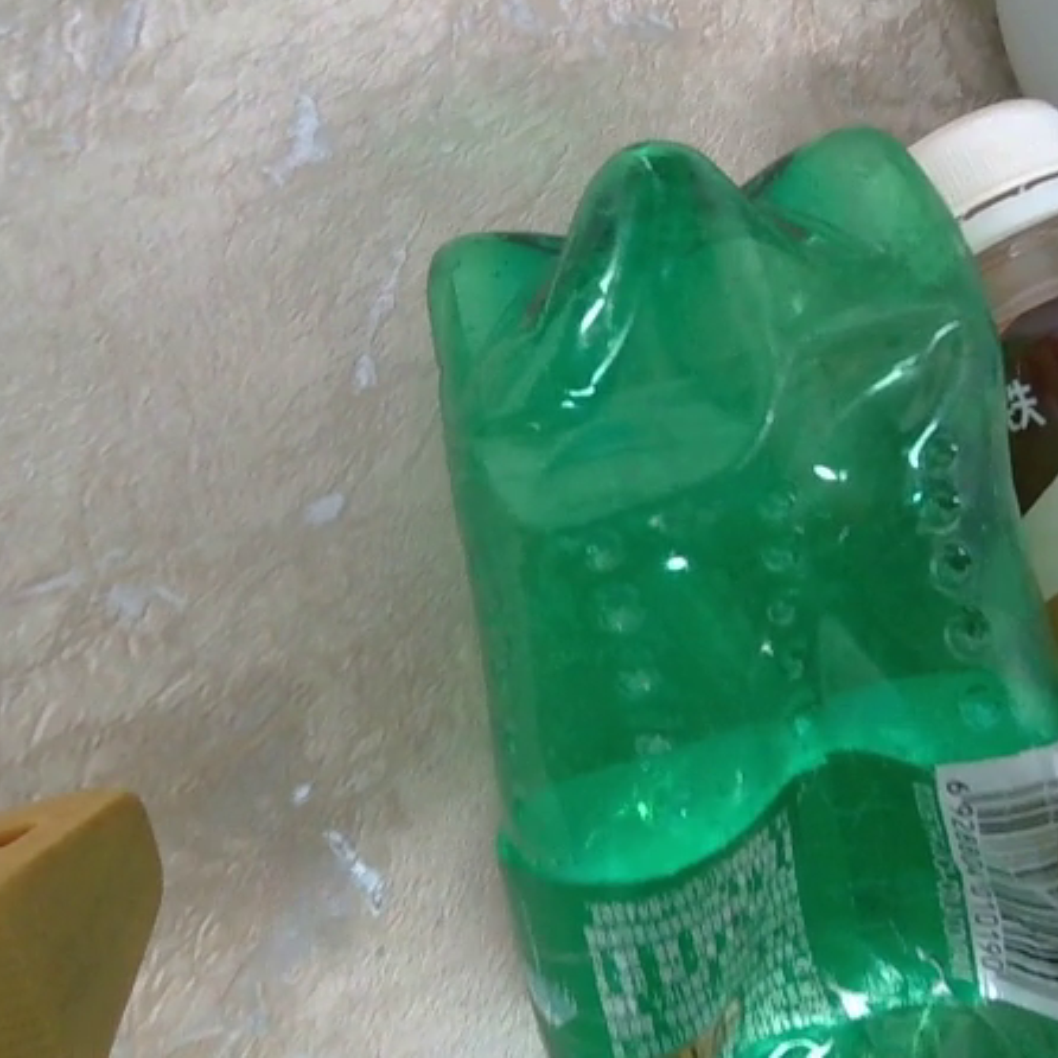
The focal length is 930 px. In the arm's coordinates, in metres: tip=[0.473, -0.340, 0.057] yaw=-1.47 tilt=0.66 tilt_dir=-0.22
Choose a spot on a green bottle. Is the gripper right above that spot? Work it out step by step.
Green bottle: at (788, 743)
Where the gripper would land: (601, 819)
Offset right in the image ≈ 0.017 m
Offset up in the image ≈ 0.008 m
Image right, in the arm's axes = (cos(yaw), sin(yaw)) = (cos(-1.47), sin(-1.47)) = (0.101, -0.995)
Image up, in the arm's axes = (-sin(yaw), cos(yaw)) = (0.995, 0.101)
Move = offset right × image right + offset up × image up = 0.017 × (0.101, -0.995) + 0.008 × (0.995, 0.101) = (0.010, -0.016) m
New position = tip + move = (0.473, -0.340) + (0.010, -0.016) = (0.483, -0.356) m
Distance to move = √(0.010² + (-0.016)²) = 0.019 m
Lined up (within 0.02 m)? 0.019 < 0.02, so yes
